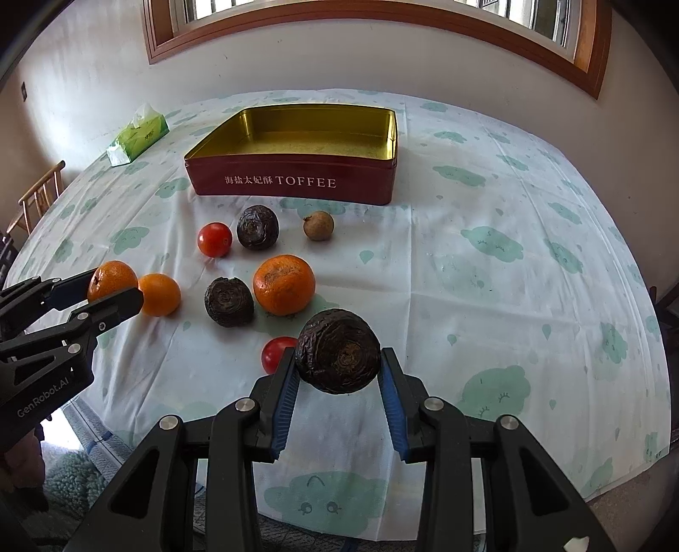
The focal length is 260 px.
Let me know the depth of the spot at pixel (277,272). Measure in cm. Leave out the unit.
16.7
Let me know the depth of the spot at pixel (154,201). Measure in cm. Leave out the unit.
27.4
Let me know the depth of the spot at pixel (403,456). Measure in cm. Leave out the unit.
6.5
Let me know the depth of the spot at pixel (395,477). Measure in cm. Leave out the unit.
11.9
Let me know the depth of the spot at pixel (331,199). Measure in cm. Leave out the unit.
25.5
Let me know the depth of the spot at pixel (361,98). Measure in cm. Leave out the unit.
47.3
